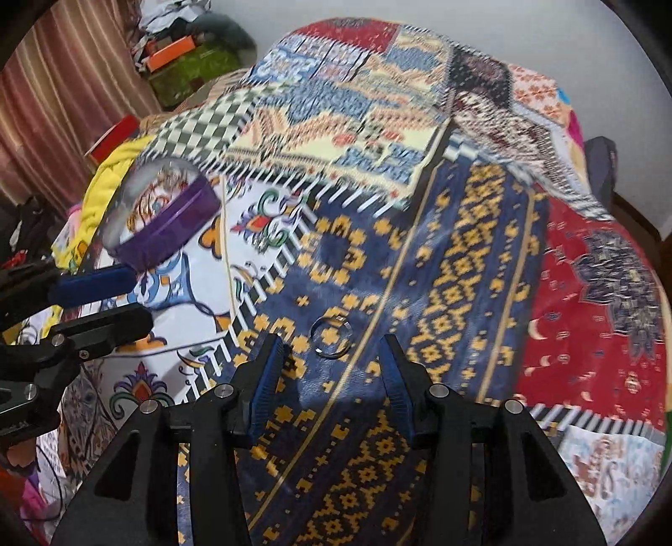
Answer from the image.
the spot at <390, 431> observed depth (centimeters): 10.7
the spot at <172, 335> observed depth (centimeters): 13.7
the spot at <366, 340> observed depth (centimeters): 13.0
